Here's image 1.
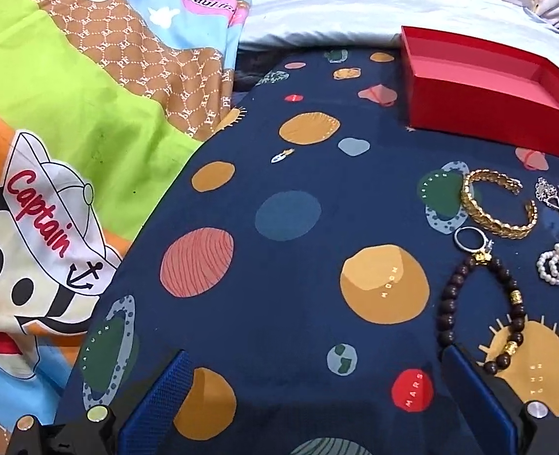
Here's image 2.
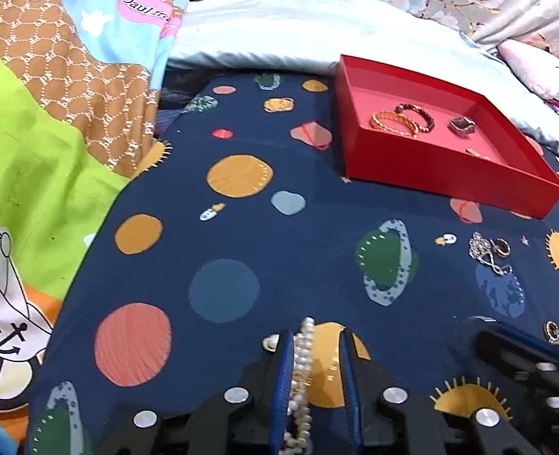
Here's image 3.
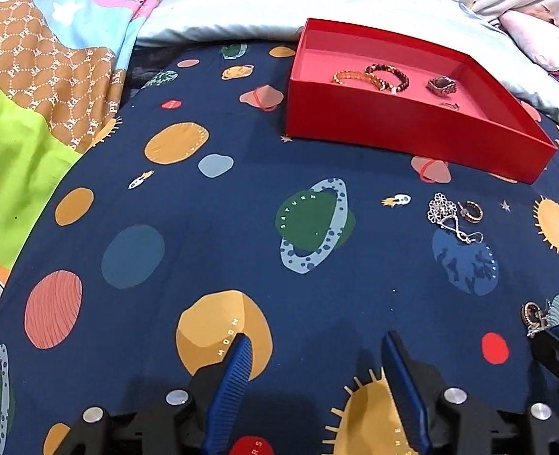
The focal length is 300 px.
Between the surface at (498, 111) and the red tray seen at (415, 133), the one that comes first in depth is the red tray seen at (415, 133).
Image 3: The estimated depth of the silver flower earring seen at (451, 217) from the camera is 186 mm.
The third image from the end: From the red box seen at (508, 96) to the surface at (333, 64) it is 255 mm.
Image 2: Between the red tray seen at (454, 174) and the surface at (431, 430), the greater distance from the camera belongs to the red tray seen at (454, 174).
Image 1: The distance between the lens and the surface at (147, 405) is 75 mm.
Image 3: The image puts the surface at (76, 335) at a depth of 128 mm.
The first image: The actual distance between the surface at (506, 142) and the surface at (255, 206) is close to 223 mm.
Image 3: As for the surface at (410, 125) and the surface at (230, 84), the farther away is the surface at (230, 84).
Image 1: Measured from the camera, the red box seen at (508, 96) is 175 mm away.
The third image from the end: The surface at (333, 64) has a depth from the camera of 374 mm.
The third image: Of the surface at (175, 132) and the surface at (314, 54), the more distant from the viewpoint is the surface at (314, 54).
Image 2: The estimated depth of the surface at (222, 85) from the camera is 387 mm.
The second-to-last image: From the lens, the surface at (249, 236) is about 200 mm away.
